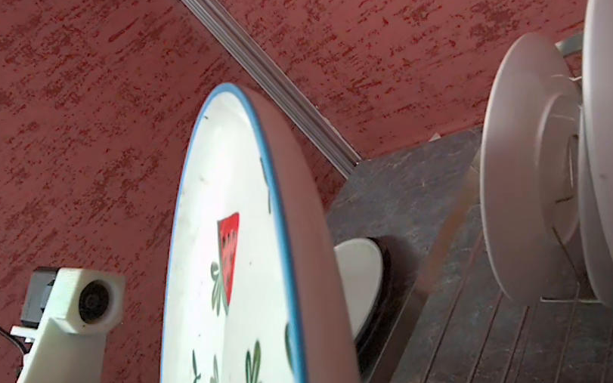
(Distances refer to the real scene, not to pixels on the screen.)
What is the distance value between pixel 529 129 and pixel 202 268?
21.2 cm

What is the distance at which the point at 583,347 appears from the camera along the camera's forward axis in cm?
35.9

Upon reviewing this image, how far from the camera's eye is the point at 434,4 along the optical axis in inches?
24.17

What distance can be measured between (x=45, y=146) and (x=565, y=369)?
0.705 meters

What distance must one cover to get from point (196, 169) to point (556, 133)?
9.59 inches

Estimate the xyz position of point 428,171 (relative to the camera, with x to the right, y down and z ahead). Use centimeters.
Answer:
(17.4, -3.0, 71.4)

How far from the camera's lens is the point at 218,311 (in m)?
0.198

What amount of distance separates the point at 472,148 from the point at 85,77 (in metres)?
0.582

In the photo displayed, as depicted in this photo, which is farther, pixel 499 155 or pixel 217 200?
pixel 499 155

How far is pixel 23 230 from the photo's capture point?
2.404 feet

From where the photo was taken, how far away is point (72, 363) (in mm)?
286

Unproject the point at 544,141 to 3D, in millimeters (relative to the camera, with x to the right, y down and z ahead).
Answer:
(151, -30, 313)

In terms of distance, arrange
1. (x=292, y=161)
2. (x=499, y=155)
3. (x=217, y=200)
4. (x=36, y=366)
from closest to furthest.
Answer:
1. (x=292, y=161)
2. (x=217, y=200)
3. (x=36, y=366)
4. (x=499, y=155)

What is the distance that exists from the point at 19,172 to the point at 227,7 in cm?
40.1

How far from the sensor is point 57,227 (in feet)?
2.471

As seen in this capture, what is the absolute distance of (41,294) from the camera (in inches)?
11.43

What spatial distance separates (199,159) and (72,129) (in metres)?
0.656

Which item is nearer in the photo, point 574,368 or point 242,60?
point 574,368

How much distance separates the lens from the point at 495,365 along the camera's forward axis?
1.347 ft

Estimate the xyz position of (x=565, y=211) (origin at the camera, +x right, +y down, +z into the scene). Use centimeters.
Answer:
(18.0, 1.2, 34.6)

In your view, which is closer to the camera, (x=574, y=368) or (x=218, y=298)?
(x=218, y=298)

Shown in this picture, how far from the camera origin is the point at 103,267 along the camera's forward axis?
77.8 cm

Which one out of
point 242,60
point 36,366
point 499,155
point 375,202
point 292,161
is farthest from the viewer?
point 242,60
